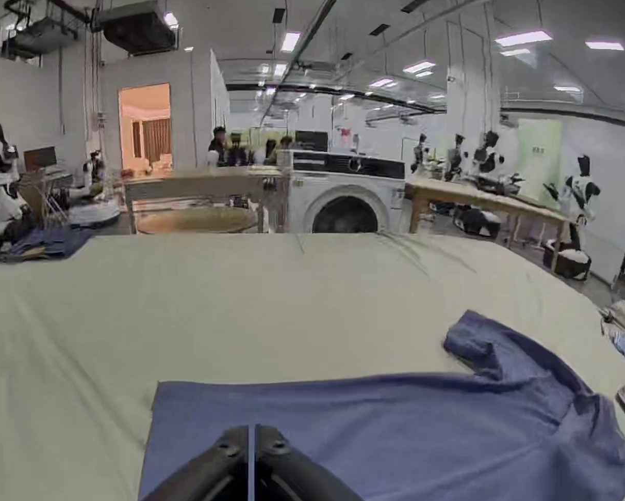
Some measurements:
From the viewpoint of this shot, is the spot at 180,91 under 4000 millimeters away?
Nope.
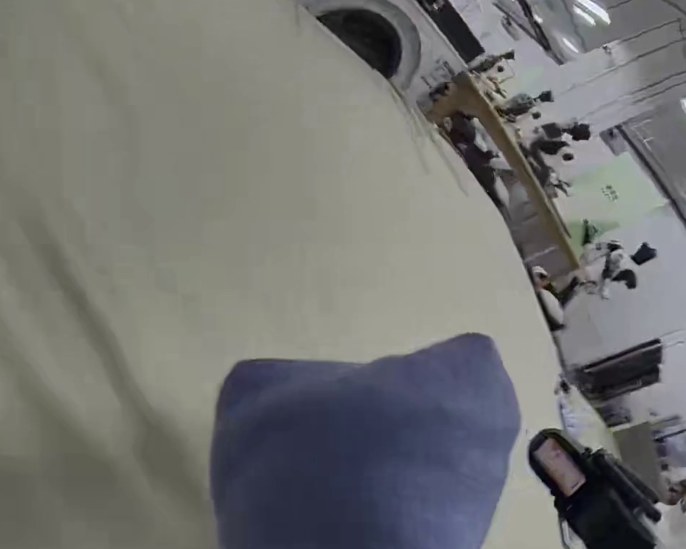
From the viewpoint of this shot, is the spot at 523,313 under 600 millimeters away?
Nope.
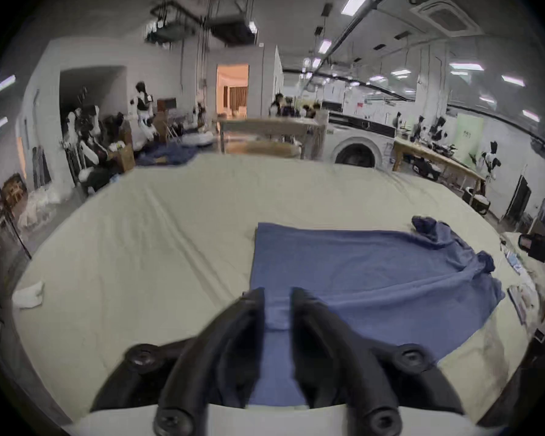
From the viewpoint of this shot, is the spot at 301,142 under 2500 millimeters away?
Yep.
